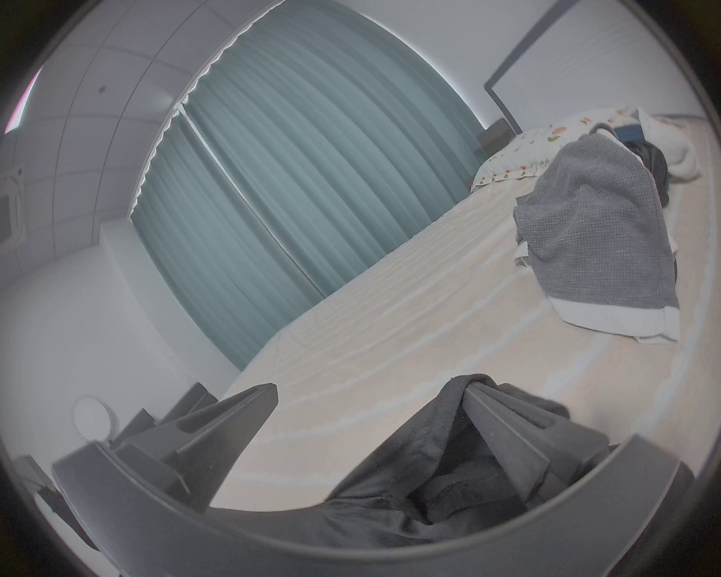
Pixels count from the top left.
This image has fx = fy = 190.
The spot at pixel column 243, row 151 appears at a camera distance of 119.0 cm.
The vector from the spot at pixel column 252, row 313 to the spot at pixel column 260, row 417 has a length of 195.3 cm.
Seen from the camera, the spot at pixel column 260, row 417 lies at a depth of 7.4 cm.
